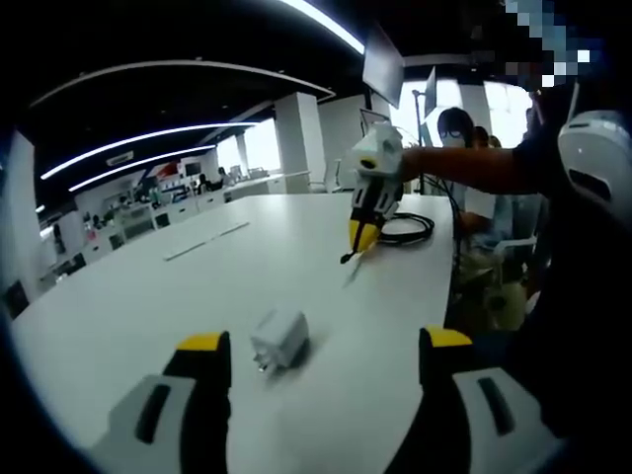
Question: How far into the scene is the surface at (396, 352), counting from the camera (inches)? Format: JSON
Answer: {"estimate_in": 6.2}

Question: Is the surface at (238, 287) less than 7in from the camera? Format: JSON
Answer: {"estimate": false}

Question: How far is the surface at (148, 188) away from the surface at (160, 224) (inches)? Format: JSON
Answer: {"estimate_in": 151.7}

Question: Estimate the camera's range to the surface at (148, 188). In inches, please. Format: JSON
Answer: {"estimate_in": 162.6}

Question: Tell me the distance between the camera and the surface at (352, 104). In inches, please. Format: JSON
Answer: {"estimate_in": 174.4}

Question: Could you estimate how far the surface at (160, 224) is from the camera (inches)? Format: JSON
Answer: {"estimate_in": 72.9}

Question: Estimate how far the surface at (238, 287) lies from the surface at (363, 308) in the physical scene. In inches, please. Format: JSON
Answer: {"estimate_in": 7.5}

